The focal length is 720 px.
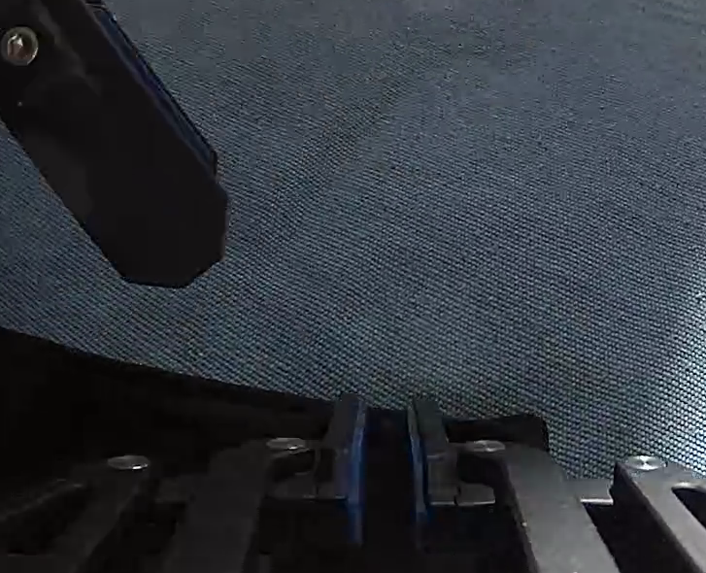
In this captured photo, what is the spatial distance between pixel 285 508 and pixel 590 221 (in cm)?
13.8

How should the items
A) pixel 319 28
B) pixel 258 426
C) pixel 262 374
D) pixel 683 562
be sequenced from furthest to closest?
pixel 319 28
pixel 262 374
pixel 258 426
pixel 683 562

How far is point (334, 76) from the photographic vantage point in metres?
0.239

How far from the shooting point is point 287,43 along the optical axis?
9.82 inches

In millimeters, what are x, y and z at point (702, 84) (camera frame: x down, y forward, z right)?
(-70, 224, 121)

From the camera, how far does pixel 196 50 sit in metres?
0.253

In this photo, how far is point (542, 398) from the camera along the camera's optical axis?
174 mm

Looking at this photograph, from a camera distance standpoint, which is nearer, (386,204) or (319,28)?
(386,204)

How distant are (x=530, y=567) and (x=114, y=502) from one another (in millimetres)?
49

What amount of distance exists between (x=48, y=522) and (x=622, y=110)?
0.678 feet

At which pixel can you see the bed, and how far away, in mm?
(461, 64), 237 mm

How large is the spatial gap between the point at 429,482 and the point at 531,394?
78mm

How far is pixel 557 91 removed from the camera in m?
0.227

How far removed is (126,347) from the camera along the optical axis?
19.4 centimetres

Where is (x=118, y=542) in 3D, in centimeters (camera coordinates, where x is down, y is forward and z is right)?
(3.0, 7.7, -2.7)

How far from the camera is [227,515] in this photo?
0.266ft

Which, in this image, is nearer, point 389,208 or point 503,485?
point 503,485

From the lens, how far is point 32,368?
161 millimetres
